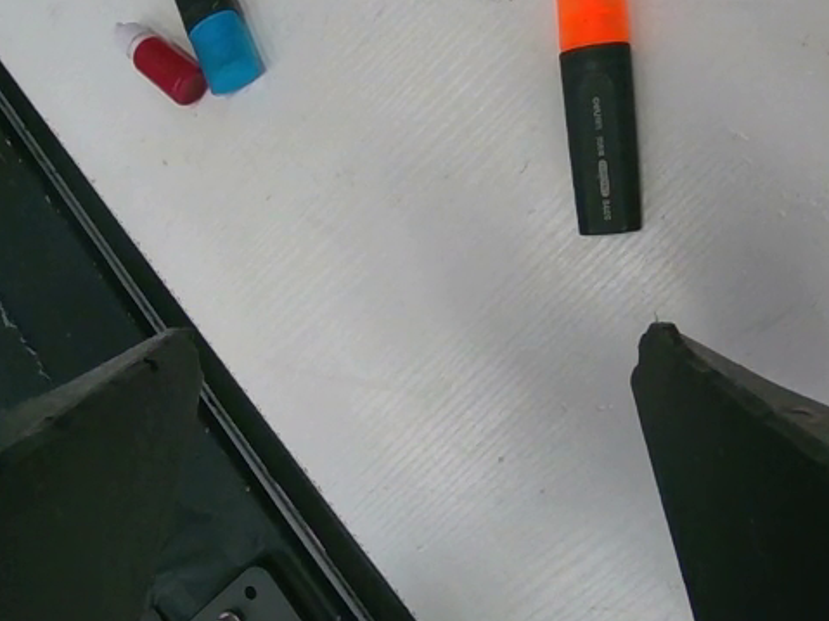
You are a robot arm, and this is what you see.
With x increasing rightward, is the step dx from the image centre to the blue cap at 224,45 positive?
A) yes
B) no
B)
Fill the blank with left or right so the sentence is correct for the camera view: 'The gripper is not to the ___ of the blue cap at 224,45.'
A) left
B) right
A)
